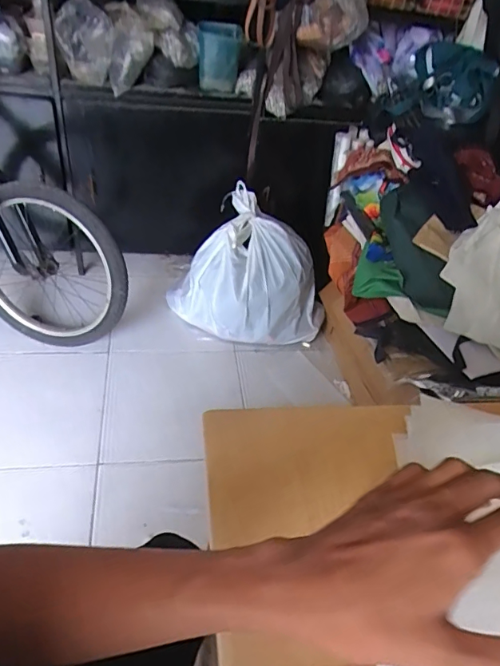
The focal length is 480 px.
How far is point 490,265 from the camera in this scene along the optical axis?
1029mm

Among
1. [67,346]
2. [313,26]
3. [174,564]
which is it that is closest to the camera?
[174,564]

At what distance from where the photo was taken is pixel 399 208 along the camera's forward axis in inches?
45.29

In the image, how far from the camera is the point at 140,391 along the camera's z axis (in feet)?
5.064

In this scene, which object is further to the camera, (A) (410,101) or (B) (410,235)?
(A) (410,101)

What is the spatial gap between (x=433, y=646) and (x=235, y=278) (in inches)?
48.18

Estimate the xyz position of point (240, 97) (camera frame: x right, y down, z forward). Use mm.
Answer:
(-29, -691, 1418)

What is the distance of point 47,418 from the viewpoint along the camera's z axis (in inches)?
59.64

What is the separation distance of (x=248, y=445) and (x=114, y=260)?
949 mm

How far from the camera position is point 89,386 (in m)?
1.527

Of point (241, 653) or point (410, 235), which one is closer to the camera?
point (241, 653)

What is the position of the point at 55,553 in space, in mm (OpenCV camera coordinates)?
(-128, 145, 317)

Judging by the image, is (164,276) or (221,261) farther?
(164,276)

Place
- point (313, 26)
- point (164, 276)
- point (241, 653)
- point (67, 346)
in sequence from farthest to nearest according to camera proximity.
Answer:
point (164, 276), point (67, 346), point (313, 26), point (241, 653)

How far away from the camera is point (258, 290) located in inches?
55.28

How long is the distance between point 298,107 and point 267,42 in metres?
0.200

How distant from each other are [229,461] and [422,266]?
848 mm

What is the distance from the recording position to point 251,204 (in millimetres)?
1487

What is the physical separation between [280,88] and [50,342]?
1007mm

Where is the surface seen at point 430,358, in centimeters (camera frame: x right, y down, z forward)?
(43.2, 6.2, 115.3)

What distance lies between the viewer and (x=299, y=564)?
25.7 centimetres

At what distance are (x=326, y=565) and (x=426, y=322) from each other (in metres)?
0.983

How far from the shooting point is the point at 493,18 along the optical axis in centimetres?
115.3
